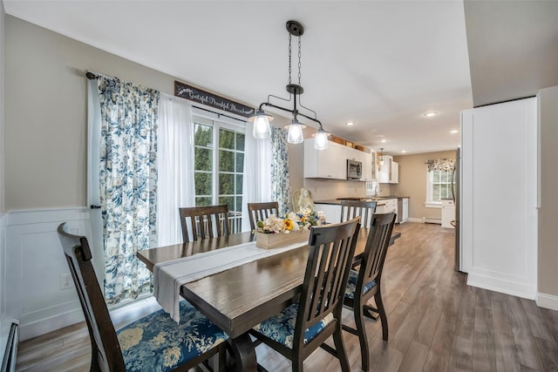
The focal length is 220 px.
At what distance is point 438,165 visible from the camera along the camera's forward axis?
7434 millimetres

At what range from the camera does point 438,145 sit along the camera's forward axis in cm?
633

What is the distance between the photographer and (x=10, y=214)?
67.9 inches

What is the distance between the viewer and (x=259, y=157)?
350cm

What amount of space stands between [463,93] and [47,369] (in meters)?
4.86

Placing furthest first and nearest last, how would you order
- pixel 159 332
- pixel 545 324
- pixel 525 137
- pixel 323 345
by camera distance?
1. pixel 525 137
2. pixel 545 324
3. pixel 323 345
4. pixel 159 332

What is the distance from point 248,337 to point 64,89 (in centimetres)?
246

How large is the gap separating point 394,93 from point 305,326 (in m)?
3.04

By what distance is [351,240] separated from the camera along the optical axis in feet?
4.16

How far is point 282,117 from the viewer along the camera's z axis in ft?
13.2

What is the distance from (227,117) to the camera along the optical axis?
3160 mm

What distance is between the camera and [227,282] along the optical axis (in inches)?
45.4

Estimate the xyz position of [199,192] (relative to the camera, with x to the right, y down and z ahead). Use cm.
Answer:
(-103, 8, 291)

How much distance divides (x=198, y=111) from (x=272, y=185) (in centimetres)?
154

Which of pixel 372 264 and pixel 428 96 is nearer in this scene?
pixel 372 264

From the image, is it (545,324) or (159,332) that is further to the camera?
(545,324)

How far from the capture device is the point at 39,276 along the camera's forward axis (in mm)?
1854

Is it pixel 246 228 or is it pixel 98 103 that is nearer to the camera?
pixel 98 103

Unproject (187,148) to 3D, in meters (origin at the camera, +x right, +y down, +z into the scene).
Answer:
(-1.08, -0.45, 2.67)

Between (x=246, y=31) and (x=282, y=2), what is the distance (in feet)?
1.40

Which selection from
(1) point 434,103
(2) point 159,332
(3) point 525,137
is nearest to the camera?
(2) point 159,332

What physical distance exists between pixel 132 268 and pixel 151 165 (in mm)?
1046

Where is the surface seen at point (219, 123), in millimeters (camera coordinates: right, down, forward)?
(-829, -871, 3121)
